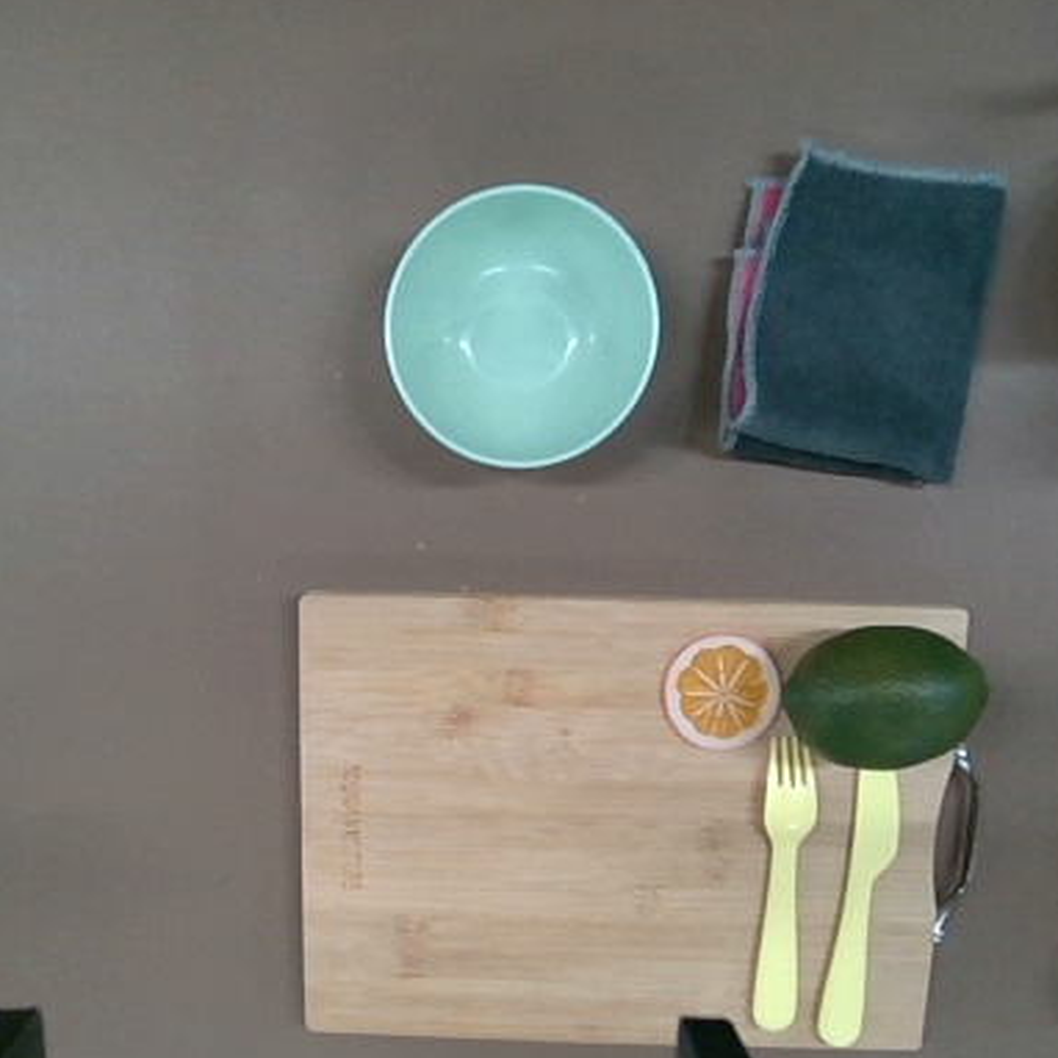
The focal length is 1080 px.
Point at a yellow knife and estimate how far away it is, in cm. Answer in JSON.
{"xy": [873, 799], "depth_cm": 54.2}
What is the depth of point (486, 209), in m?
0.468
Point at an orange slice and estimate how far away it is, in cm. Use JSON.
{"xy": [721, 688], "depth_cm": 53.4}
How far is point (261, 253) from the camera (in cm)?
52.4
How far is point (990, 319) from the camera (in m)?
0.511
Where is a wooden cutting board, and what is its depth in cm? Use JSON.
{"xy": [530, 868], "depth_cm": 56.2}
